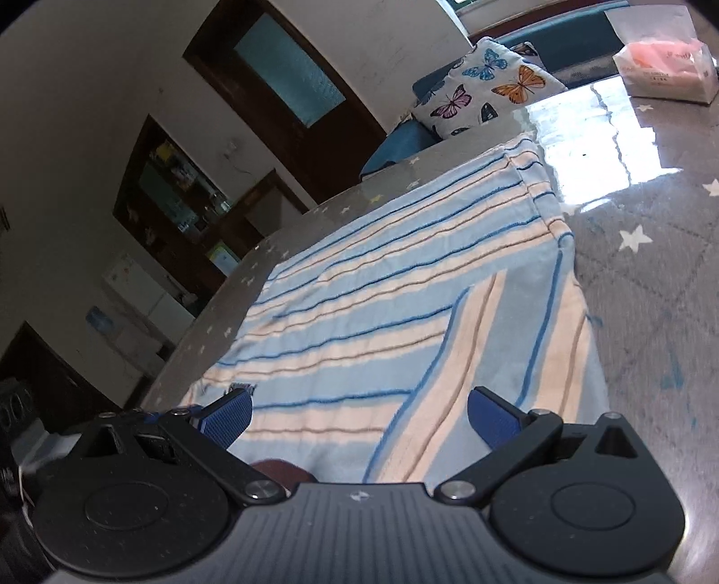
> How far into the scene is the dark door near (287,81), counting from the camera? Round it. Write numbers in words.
two hundred eighteen centimetres
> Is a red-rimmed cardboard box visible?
no
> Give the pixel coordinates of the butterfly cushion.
(485,90)
